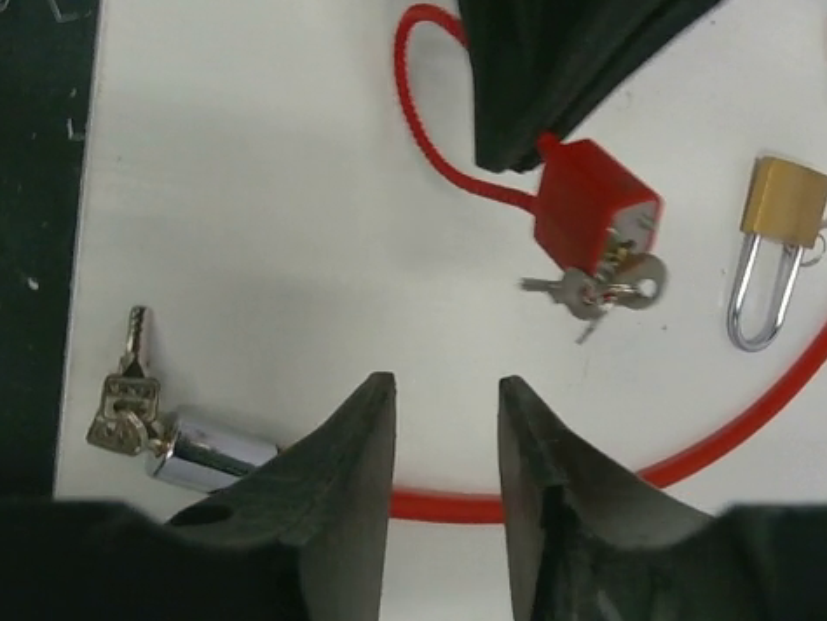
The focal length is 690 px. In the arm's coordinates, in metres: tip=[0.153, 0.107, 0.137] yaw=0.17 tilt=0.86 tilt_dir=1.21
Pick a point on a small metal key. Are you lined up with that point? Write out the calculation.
Small metal key: pixel (123, 426)
Where the gripper would land, going straight down: (271, 309)
Offset right in the picture ≈ -0.056 m
Offset up in the picture ≈ -0.033 m
Picture right, in the arm's axes = (cos(yaw), sin(yaw)) = (cos(0.17), sin(0.17)) = (0.986, 0.169)
Picture up, in the arm's axes = (-sin(yaw), cos(yaw)) = (-0.169, 0.986)
Move = offset right * picture right + offset up * picture up = -0.056 * (0.986, 0.169) + (-0.033) * (-0.169, 0.986) = (-0.050, -0.042) m
New position = tip + move = (0.153, 0.107) + (-0.050, -0.042) = (0.103, 0.065) m
Distance to move = sqrt((-0.050)^2 + (-0.042)^2) = 0.065 m
Lined up (within 0.02 m)? 0.065 >= 0.02, so no
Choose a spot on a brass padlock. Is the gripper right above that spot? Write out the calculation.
Brass padlock: pixel (785, 203)
Where the gripper would land, going straight down: (271, 309)
Offset right in the picture ≈ 0.301 m
Offset up in the picture ≈ 0.040 m
Picture right, in the arm's axes = (cos(yaw), sin(yaw)) = (cos(0.17), sin(0.17)) = (0.986, 0.169)
Picture up, in the arm's axes = (-sin(yaw), cos(yaw)) = (-0.169, 0.986)
Move = offset right * picture right + offset up * picture up = 0.301 * (0.986, 0.169) + 0.040 * (-0.169, 0.986) = (0.290, 0.090) m
New position = tip + move = (0.153, 0.107) + (0.290, 0.090) = (0.443, 0.197) m
Distance to move = sqrt(0.290^2 + 0.090^2) = 0.304 m
Lined up (within 0.02 m)? 0.304 >= 0.02, so no
